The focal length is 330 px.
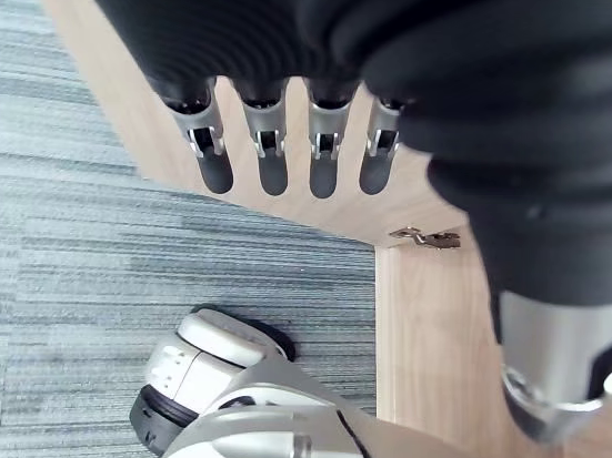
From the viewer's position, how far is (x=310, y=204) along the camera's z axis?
487 millimetres

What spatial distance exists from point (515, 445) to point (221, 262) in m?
0.644

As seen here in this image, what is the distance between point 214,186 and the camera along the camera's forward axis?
162mm

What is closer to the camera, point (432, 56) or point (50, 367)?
point (432, 56)

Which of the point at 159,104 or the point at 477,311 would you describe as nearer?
the point at 159,104

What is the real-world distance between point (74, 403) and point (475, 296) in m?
0.710

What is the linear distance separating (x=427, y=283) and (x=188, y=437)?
0.564m

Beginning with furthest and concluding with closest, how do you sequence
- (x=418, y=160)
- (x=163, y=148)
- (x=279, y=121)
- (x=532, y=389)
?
1. (x=163, y=148)
2. (x=418, y=160)
3. (x=279, y=121)
4. (x=532, y=389)

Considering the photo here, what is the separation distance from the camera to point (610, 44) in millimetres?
35

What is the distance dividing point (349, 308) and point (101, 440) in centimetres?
45.8

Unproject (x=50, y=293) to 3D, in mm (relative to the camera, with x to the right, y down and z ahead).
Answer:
(-401, 102, 533)

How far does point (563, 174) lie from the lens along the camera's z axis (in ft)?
0.136

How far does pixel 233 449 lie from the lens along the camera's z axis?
0.117 m

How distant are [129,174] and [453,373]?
2.237 feet

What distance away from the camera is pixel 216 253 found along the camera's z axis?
0.608 m

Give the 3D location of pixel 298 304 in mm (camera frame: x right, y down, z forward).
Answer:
(-14, 142, 628)

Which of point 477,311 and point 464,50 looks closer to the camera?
point 464,50

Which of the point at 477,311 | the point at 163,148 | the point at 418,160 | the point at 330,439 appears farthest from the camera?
the point at 477,311

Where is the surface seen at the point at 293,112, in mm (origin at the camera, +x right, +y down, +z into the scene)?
(-9, -92, 273)

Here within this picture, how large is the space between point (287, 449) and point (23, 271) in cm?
59.9

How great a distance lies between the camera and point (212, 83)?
0.108 m

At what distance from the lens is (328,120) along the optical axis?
0.133 m

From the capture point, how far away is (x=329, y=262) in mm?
659
